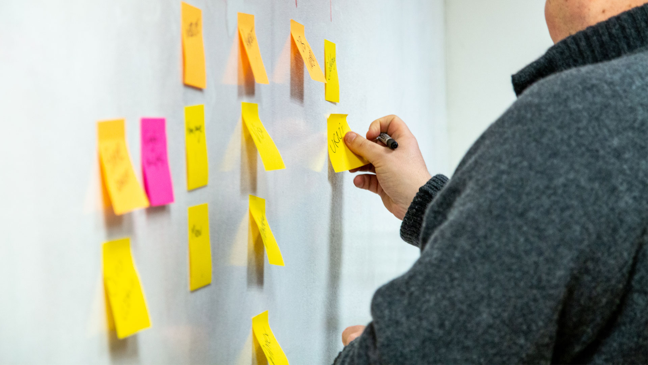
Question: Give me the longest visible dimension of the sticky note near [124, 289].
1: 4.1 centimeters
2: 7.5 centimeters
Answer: 2

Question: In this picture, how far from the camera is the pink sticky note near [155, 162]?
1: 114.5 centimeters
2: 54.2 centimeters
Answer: 2

